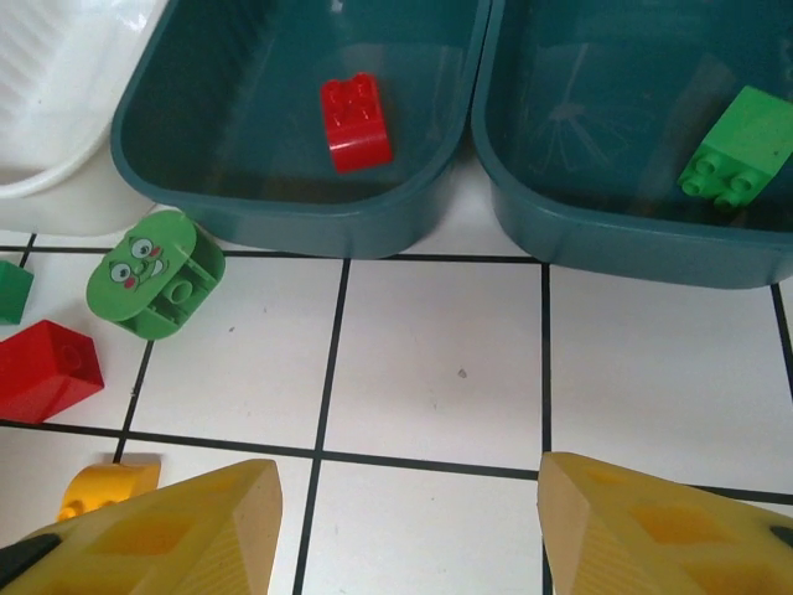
> Along the camera's left-right direction, which way would the green brick at [747, 145] have to move to get closer to the red lego at [356, 130]: right or left?
left
> If a tool sweeps the red lego at [356, 130] rightward in the camera image, does the red lego at [356, 130] get closer to the green brick at [747, 145]?
yes
